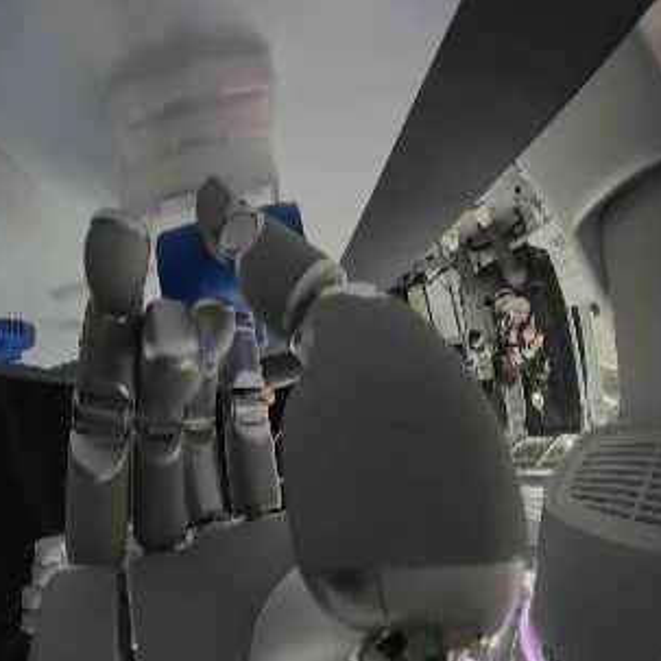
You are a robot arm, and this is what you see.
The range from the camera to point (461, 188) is 20.8 cm.
